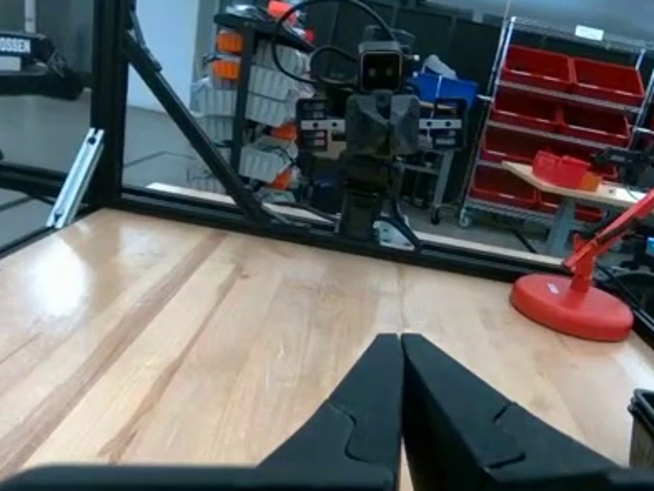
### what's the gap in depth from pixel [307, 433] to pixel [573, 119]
~423.9 cm

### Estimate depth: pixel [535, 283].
~68.9 cm

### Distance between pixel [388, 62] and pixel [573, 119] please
~427.5 cm

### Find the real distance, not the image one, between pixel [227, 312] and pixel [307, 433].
~47.5 cm

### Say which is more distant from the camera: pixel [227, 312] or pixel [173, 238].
pixel [173, 238]

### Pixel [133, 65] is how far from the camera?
~71.2 cm

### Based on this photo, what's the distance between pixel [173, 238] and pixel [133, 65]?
~23.1 cm

